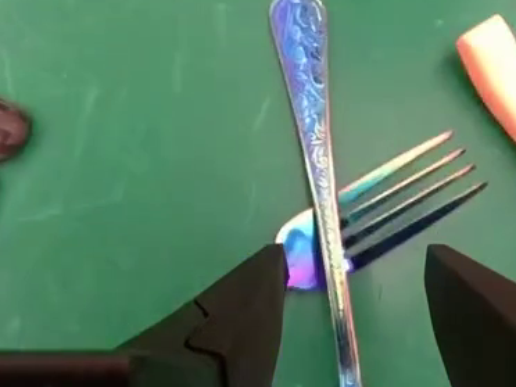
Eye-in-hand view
1. State the distance between the gripper fingertips and the blue fork at 315,144. (in metres) Tell me briefly.
0.054 m, roughly.
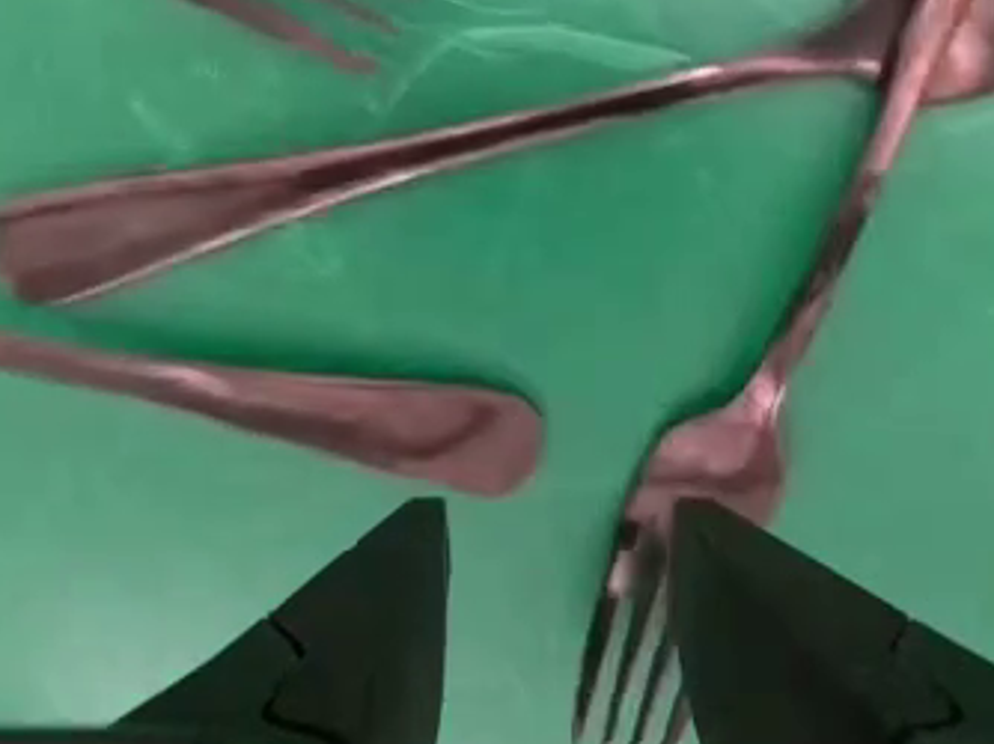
2. State the distance between the gripper fingertips and the dark grey metal forks at 281,403. (in metres) Tell me briefly.
0.079 m, roughly.
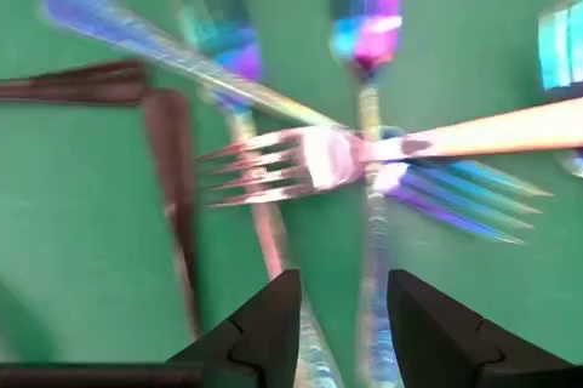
3. State the distance between the gripper fingertips and the forks at 325,158. (in metres) Tell me briefly.
0.059 m, roughly.
